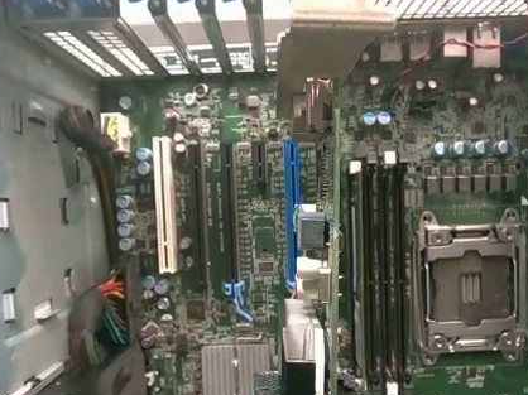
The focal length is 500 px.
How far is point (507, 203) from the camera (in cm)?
32.7
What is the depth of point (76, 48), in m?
0.247
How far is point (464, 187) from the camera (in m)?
0.321
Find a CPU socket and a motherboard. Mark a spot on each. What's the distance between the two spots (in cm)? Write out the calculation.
CPU socket: at (469, 265), depth: about 32.7 cm
Motherboard: at (473, 172), depth: about 32.5 cm
Gap in the image plane: about 6.1 cm
Depth gap = 32.7 - 32.5 = 0.2 cm
Distance = sqrt(gap in the image plane^2 + depth gap^2) = sqrt(6.1^2 + 0.2^2) = 6.1 cm
